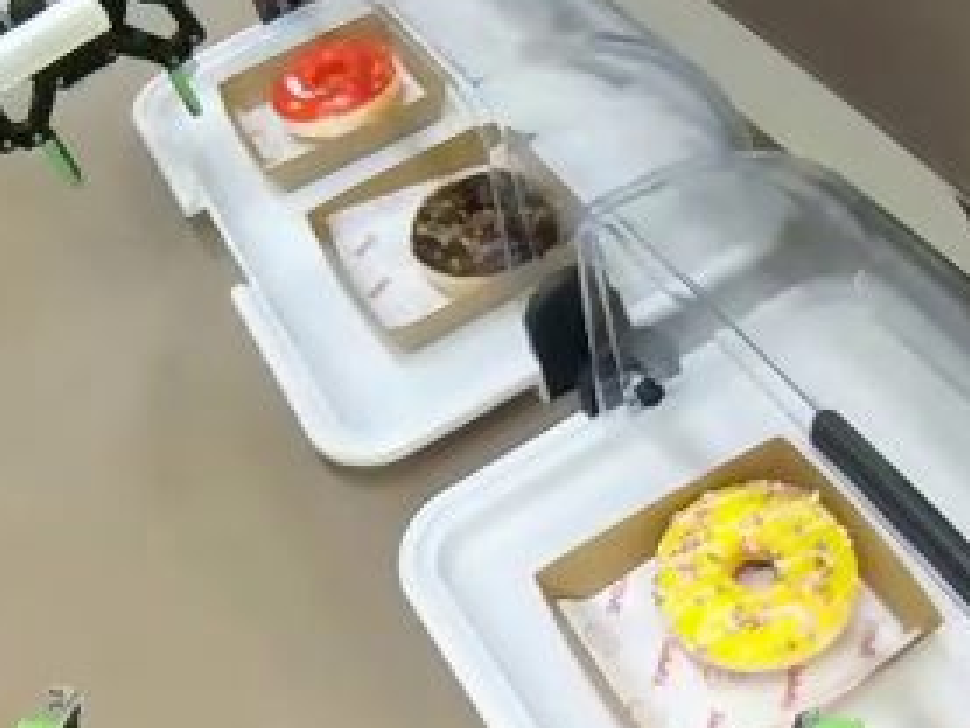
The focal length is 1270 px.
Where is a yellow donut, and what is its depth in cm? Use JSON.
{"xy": [772, 530], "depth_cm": 56.7}
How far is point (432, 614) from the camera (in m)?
0.600
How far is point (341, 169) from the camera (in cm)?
87.1
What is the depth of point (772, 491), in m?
0.578
